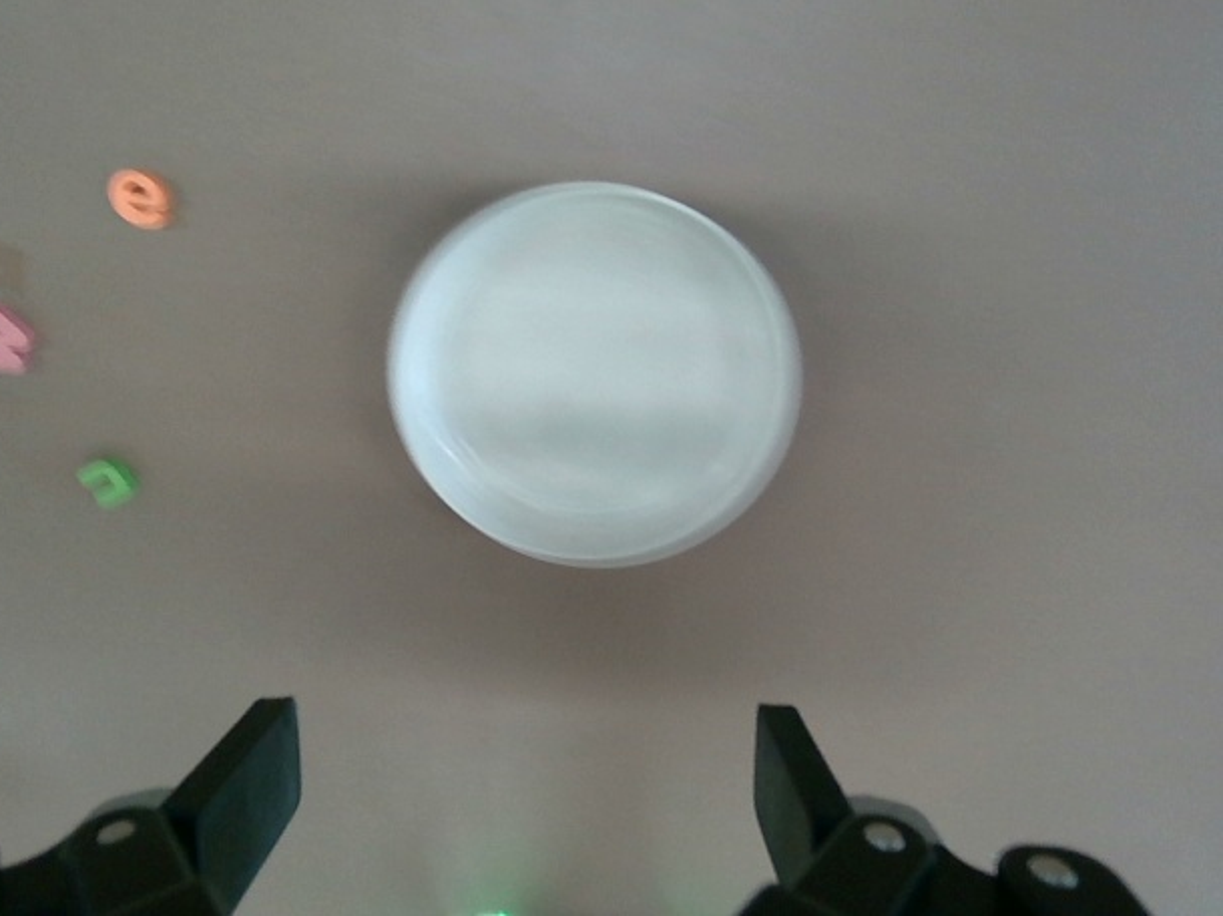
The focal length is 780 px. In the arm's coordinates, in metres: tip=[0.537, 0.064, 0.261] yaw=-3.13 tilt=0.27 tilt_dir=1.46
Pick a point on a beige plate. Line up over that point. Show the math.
Beige plate: at (595, 372)
Where the gripper would land: (574, 364)
Error right in the image ≈ 0.011 m
Error up in the image ≈ -0.004 m
Image right, in the arm's axes = (cos(yaw), sin(yaw)) = (cos(-3.13), sin(-3.13)) = (-1.000, -0.012)
Image up, in the arm's axes = (-sin(yaw), cos(yaw)) = (0.012, -1.000)
Move = error right × image right + error up × image up = 0.011 × (-1.000, -0.012) + (-0.004) × (0.012, -1.000) = (-0.011, 0.004) m
Target = tip + move = (0.537, 0.064) + (-0.011, 0.004) = (0.526, 0.068) m
Length of the move = √((-0.011)² + 0.004²) = 0.012 m
Lined up already (within 0.02 m)? 0.012 < 0.02, so yes
